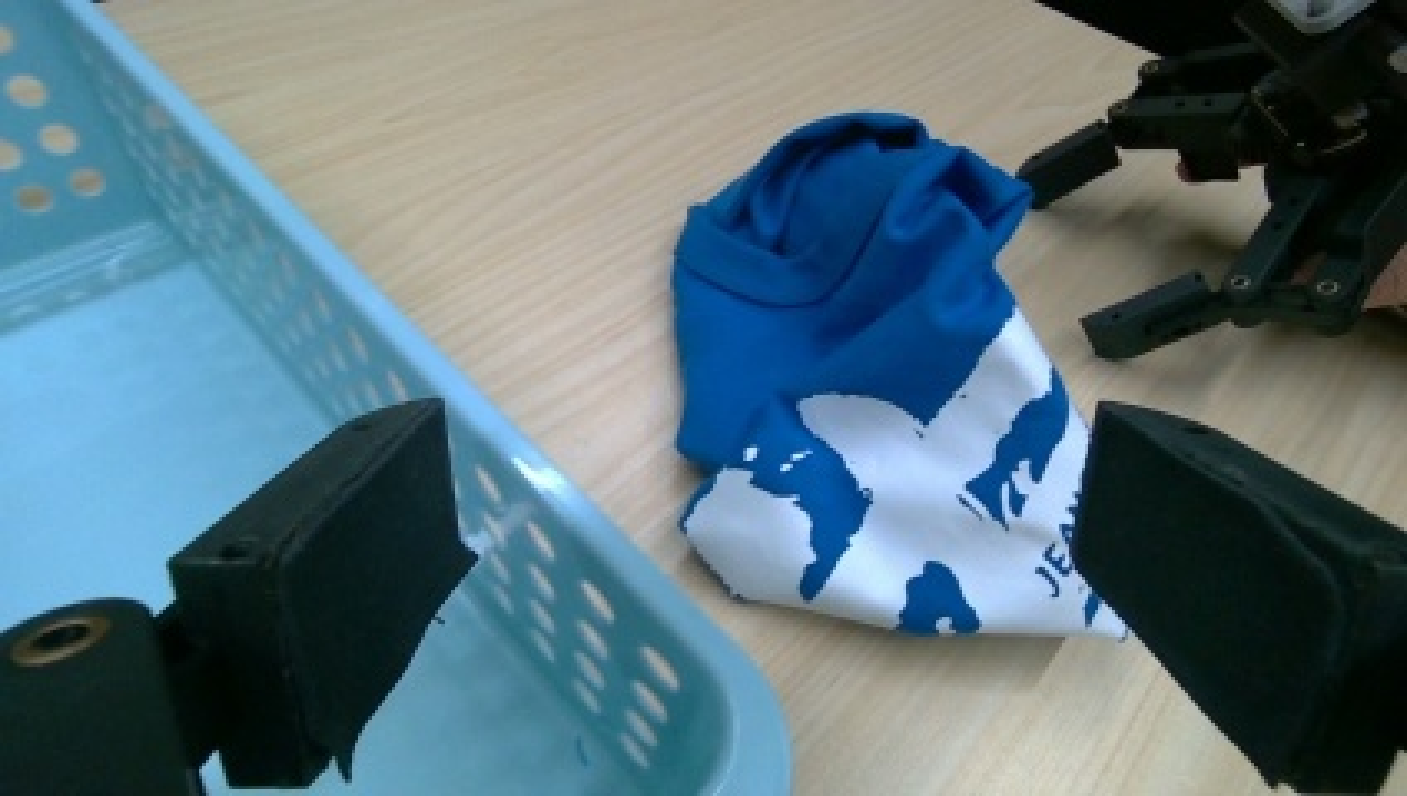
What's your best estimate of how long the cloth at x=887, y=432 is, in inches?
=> Probably 5.9 in.
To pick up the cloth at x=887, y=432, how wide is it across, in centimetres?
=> Just about 10.1 cm.
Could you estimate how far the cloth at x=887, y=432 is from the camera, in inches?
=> Its depth is about 7.4 in.
